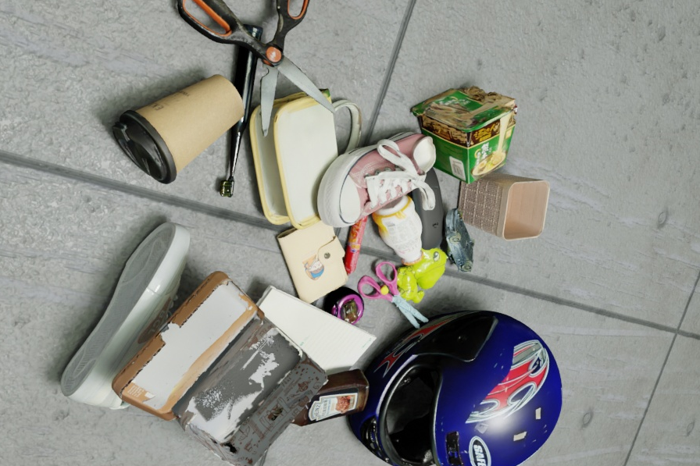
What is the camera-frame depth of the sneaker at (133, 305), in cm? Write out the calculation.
Opposite edges: (172, 222), (88, 404)
Real size across the view ≈ 24.2 cm
Size in pixels = √((172 - 88)² + (404 - 222)²) = 200 px
Focal length ≈ 720 px
Distance = focal length · real size / size in pixels = 720 · 24.2 / 200 = 87.1 cm
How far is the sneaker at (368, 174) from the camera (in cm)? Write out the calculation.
Opposite edges: (317, 190), (432, 167)
Real size across the view ≈ 15.9 cm
Size in pixels = √((432 - 317)² + (190 - 167)²) = 117 px
Distance = focal length · real size / size in pixels = 720 · 15.9 / 117 = 97.8 cm
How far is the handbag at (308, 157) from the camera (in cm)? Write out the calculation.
Opposite edges: (303, 92), (303, 228)
Real size across the view ≈ 18.1 cm
Size in pixels = 228 - 92 = 136 px
Distance = focal length · real size / size in pixels = 720 · 18.1 / 136 = 95.8 cm
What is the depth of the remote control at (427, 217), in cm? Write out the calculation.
Opposite edges: (427, 172), (442, 247)
Real size across the view ≈ 11.6 cm
Size in pixels = √((442 - 427)² + (247 - 172)²) = 76 px
Distance = focal length · real size / size in pixels = 720 · 11.6 / 76 = 109.9 cm
